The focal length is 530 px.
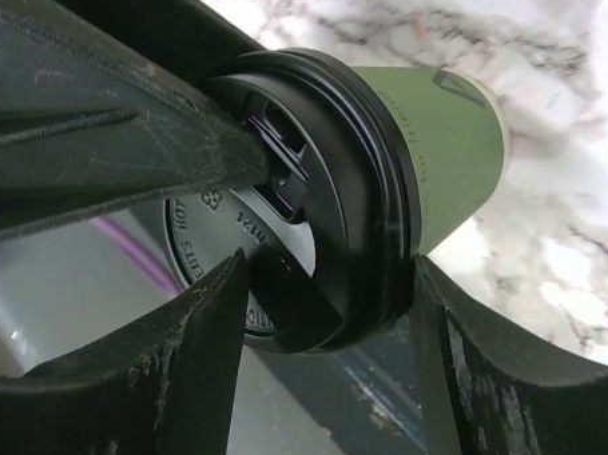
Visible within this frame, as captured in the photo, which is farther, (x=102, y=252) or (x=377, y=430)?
(x=102, y=252)

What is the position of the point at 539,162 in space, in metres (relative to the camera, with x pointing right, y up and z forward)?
(0.095, 0.026, 0.203)

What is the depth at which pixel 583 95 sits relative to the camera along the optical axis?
18.3 centimetres

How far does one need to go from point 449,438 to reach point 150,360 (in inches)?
1.93

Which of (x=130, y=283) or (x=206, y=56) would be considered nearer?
(x=206, y=56)

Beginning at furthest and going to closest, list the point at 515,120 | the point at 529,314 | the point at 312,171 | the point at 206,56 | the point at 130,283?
the point at 130,283 > the point at 529,314 > the point at 515,120 > the point at 206,56 > the point at 312,171

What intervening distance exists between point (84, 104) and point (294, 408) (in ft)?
0.975

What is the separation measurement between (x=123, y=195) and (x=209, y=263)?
36 mm

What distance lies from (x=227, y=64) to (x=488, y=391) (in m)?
0.109

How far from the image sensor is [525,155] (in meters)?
0.205

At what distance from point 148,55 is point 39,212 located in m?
0.066

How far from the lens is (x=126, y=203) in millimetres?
133

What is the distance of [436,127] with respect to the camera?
0.499 feet

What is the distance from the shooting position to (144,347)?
8.7 centimetres

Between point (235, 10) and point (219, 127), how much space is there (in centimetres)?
19.0

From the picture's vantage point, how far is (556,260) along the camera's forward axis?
0.212 meters

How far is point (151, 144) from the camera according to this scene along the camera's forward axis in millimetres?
126

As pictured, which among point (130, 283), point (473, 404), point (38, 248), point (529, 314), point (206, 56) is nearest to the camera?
point (473, 404)

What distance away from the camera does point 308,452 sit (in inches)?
14.83

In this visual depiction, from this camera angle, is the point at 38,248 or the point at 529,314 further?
the point at 38,248

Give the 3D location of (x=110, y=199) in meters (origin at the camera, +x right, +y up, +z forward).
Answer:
(-0.047, 0.007, 0.131)

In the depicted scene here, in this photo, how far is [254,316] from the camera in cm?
15.0

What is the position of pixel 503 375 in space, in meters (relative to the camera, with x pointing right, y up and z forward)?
(0.025, -0.019, 0.064)
